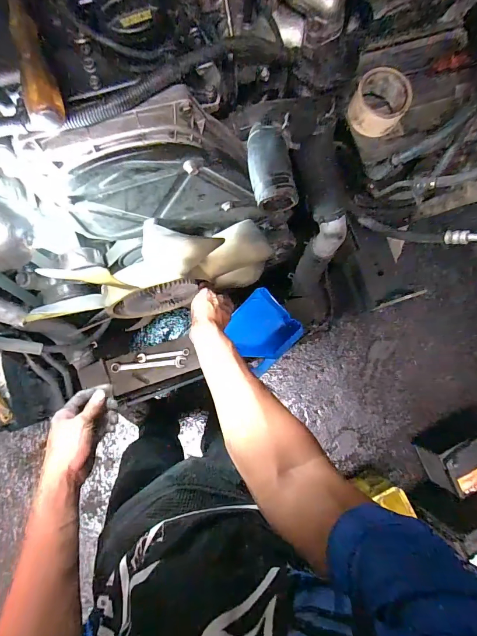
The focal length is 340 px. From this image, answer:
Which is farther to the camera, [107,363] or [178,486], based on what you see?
[107,363]

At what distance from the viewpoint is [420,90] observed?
627 millimetres

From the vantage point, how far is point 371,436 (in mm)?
1416

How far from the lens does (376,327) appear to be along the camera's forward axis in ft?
4.73

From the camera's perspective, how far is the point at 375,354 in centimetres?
144.4

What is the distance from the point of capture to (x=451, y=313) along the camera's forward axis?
1463mm

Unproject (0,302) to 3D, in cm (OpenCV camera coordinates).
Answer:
(-49.8, -3.2, 71.9)

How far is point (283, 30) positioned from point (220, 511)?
0.60 m

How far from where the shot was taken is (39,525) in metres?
0.39

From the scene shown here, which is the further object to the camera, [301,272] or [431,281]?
[431,281]

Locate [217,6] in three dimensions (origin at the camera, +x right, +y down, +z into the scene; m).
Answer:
(-0.026, -0.385, 0.425)

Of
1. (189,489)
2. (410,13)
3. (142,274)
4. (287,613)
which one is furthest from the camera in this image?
(410,13)

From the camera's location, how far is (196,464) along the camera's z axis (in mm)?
484

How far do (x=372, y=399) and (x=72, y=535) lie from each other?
1285 millimetres

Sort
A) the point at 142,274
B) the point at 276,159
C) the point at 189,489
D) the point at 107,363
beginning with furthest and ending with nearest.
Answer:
1. the point at 107,363
2. the point at 142,274
3. the point at 189,489
4. the point at 276,159

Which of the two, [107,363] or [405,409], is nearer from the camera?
[107,363]

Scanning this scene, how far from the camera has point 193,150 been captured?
39.8 cm

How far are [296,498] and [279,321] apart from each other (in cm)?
52.6

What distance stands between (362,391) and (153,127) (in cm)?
133.1

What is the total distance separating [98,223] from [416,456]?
1519 mm

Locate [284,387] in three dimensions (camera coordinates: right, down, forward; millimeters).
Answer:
(183, 279, 1375)

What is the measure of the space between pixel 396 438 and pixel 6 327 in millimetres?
1443

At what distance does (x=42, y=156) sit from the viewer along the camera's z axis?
0.36m
